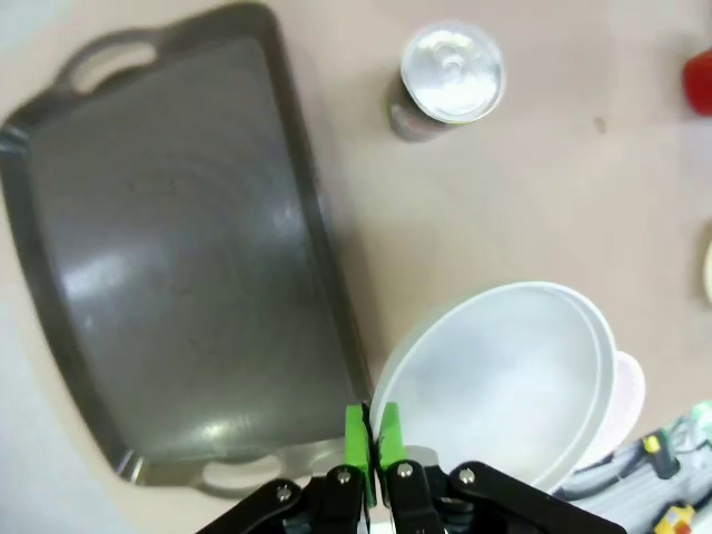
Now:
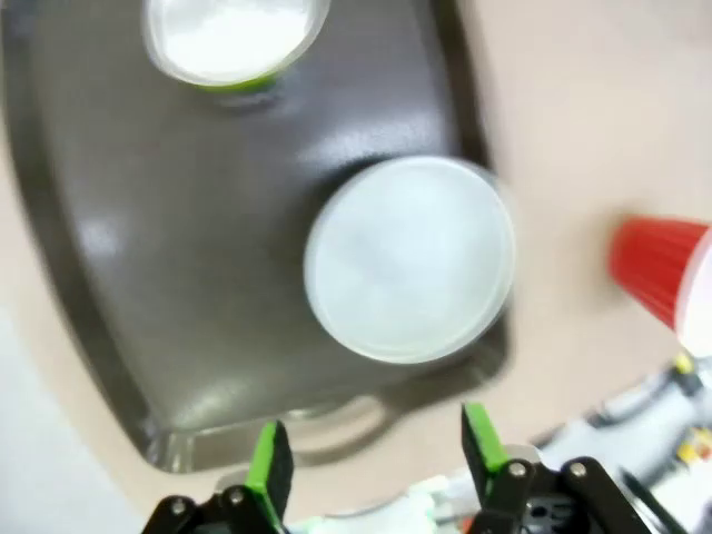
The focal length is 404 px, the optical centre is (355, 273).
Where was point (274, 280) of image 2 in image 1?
[198, 363]
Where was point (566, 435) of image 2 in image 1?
hidden
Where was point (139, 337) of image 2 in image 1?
[112, 387]
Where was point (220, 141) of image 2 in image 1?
[158, 263]
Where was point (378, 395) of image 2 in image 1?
[283, 456]
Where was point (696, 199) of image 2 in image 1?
[633, 305]
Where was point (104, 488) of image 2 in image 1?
[89, 487]
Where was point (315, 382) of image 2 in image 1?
[233, 438]
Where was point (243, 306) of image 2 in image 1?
[178, 377]
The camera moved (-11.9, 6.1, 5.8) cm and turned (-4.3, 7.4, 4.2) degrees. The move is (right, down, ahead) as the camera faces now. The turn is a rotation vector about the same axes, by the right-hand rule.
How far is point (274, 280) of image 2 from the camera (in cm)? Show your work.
In image 1: (198, 363)
Lens distortion: too large to triangulate
Estimated depth ≈ 25.2 cm
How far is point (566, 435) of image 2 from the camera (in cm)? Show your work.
In image 1: hidden, so can't triangulate
Estimated depth ≈ 56.1 cm
